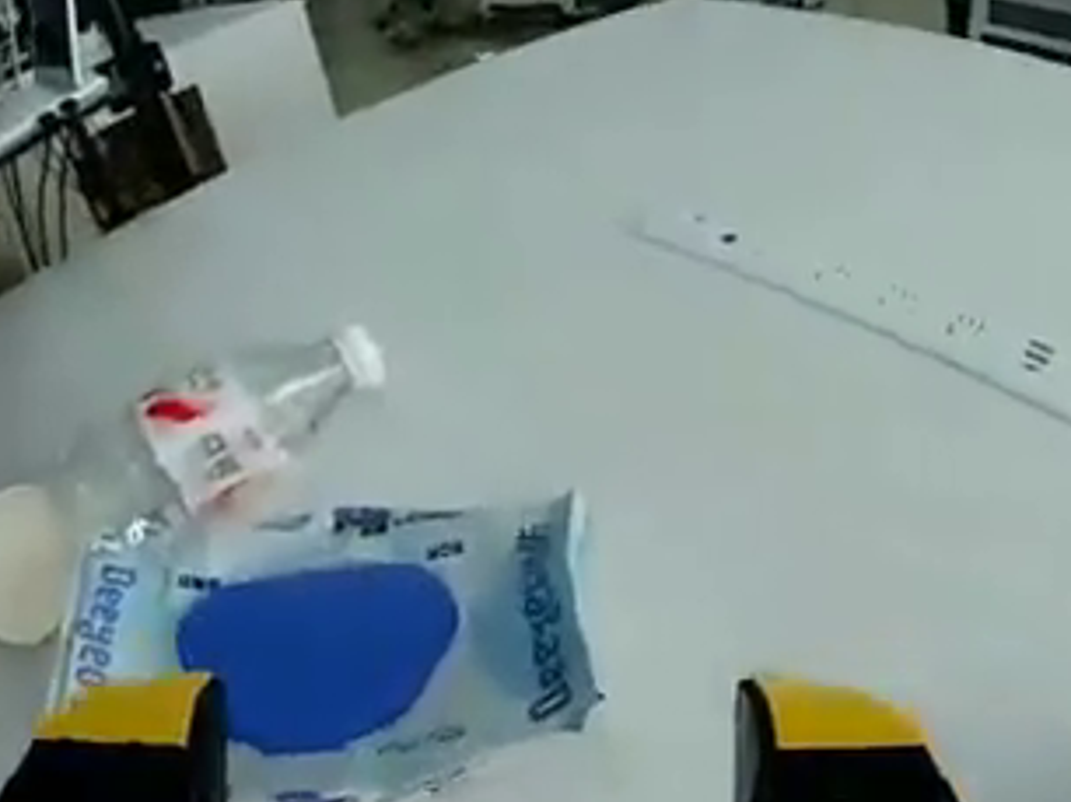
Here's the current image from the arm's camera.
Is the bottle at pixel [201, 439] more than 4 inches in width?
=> No.
